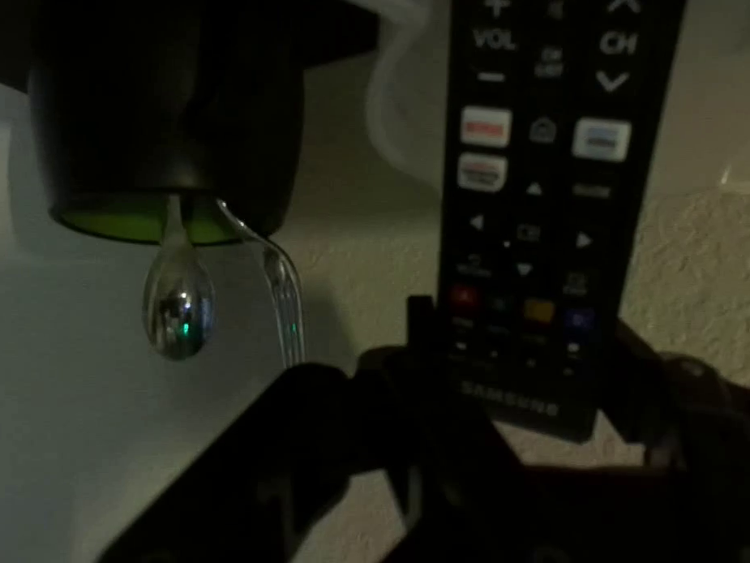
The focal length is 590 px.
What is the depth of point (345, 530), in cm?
29.3
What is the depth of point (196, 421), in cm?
34.4
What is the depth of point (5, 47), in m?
0.295
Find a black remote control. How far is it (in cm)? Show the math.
Pixel: (561, 53)
Opposite edges: (445, 169), (639, 211)
Apparent size = √((639 - 445)² + (211 - 169)²) = 198 px
Real size ≈ 4.2 cm
Depth = focal length · real size / apparent size = 590 · 4.2 / 198 = 12.5 cm
